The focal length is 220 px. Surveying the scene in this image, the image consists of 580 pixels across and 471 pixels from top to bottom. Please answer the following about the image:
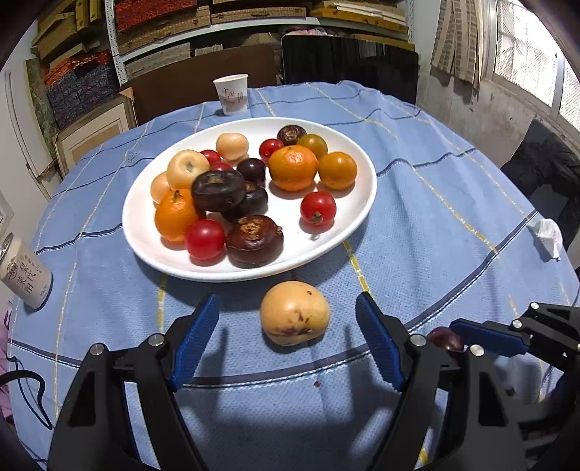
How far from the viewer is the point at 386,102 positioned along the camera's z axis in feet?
1.40

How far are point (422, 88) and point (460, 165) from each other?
156.1 centimetres

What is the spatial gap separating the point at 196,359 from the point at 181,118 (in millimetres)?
544

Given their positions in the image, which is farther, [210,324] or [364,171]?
[364,171]

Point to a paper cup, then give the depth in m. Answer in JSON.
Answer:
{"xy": [231, 94], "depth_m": 0.372}

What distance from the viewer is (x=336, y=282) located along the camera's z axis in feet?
0.54

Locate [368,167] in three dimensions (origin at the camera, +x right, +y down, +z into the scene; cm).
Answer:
(7.9, -6.9, 19.8)

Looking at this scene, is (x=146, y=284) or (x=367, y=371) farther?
(x=146, y=284)

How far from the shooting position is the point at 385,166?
0.815ft

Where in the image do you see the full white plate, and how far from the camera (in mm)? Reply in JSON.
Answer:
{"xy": [347, 232], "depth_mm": 144}

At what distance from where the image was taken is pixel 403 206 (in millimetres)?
205

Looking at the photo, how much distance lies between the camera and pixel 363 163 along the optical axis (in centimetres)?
20.8

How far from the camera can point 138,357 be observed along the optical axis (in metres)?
0.06

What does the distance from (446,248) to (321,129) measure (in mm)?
205

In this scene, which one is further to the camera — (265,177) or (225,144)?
(225,144)

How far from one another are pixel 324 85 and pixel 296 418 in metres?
0.73

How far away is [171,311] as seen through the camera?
0.15m

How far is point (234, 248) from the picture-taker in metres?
0.15

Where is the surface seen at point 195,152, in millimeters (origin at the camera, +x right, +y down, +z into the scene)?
(-85, -81, 186)

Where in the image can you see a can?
(24, 270)
